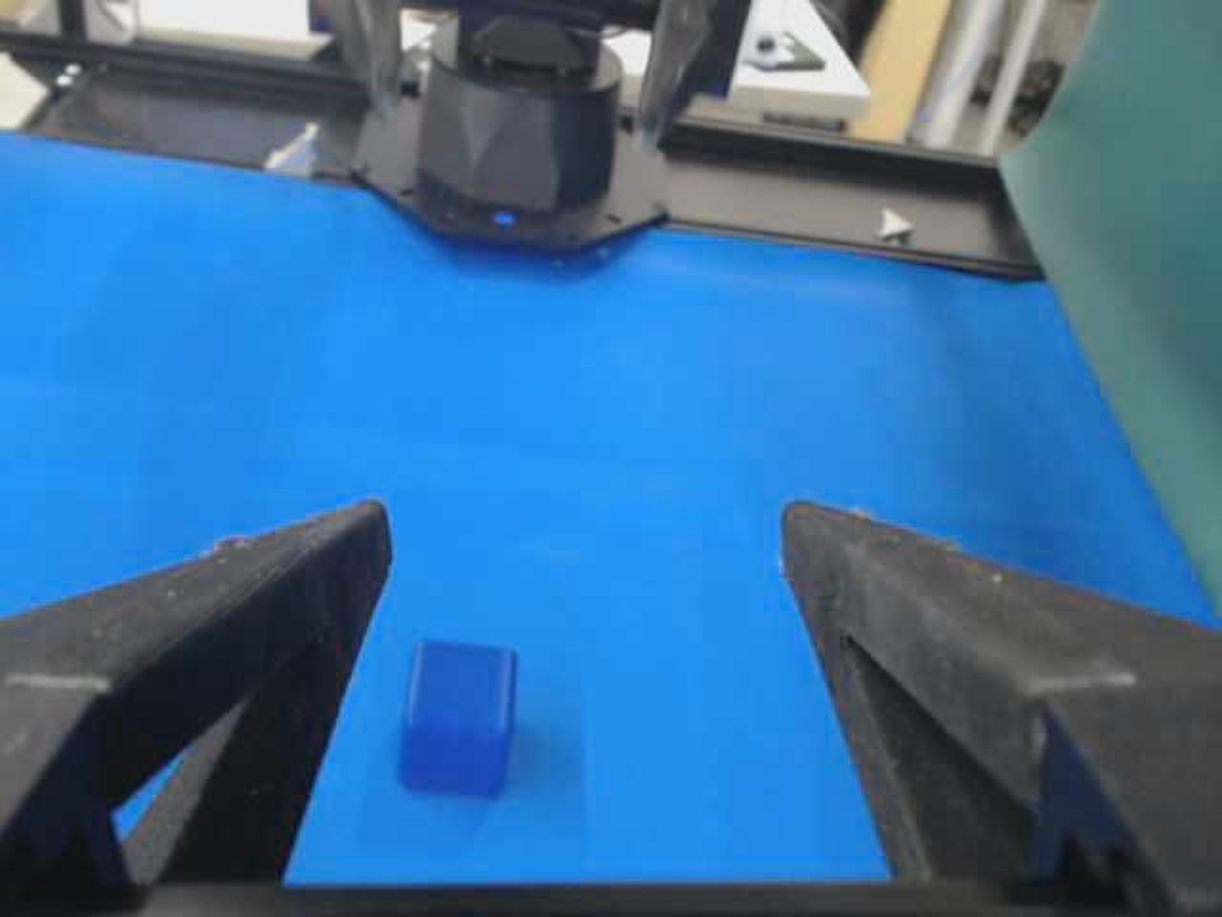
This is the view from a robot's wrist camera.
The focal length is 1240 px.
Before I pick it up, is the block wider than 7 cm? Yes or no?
no

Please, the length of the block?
~5.4 cm

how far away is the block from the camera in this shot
~42.6 cm

